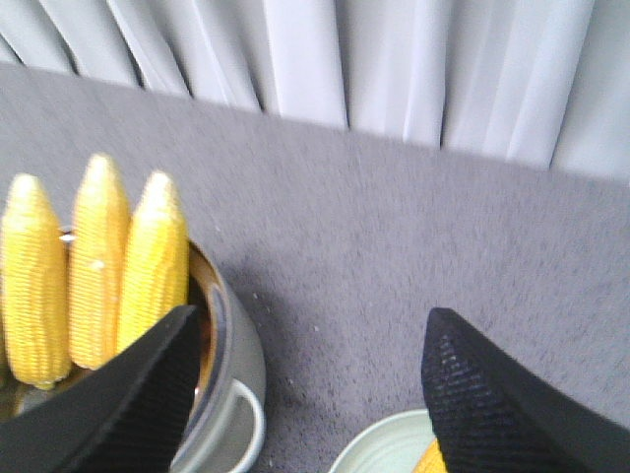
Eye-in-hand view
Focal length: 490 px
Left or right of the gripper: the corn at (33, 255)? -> Left, no doubt.
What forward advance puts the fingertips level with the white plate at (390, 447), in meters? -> It's 0.208 m.
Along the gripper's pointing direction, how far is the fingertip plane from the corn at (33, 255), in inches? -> The corn at (33, 255) is 9.3 in ahead.
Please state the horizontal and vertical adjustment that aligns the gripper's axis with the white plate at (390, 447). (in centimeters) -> It's 6.5 cm right and 24.8 cm down.
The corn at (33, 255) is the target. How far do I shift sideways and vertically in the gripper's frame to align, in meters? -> You'd move 0.209 m left and 0.086 m down.
